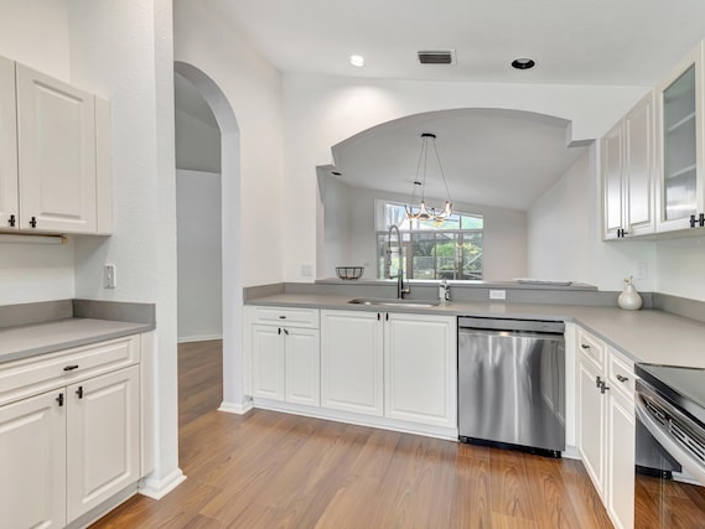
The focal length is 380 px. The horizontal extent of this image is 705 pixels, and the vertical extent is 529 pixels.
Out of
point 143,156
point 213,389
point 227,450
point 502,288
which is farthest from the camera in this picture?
point 213,389

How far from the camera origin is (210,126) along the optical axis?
18.0 ft

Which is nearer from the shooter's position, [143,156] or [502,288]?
[143,156]

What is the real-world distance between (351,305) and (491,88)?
205 centimetres

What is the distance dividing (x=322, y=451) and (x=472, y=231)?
7895 mm

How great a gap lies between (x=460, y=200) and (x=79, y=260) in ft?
26.4

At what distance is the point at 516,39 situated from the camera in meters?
2.29

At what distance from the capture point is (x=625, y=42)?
7.05 ft

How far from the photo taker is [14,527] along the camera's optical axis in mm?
1427

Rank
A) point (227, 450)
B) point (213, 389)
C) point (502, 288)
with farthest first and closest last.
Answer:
point (213, 389) > point (502, 288) > point (227, 450)

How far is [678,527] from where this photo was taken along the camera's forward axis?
1027 millimetres

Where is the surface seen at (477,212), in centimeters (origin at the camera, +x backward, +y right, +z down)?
(-923, 309, -128)

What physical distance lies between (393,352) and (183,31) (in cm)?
258

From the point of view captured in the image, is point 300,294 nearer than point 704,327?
No

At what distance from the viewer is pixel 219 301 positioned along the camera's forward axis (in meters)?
5.56

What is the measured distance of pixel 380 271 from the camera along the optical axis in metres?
9.88

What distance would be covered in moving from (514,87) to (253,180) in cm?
222

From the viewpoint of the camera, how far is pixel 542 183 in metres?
6.08

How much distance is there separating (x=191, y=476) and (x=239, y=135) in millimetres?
2380

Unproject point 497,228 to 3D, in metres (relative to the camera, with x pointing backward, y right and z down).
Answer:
(-9.15, 3.55, -0.88)

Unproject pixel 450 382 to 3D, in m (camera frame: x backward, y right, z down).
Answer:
(-2.50, 0.65, 0.78)

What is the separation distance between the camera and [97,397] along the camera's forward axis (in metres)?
1.73

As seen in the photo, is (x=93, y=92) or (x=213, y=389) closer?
(x=93, y=92)
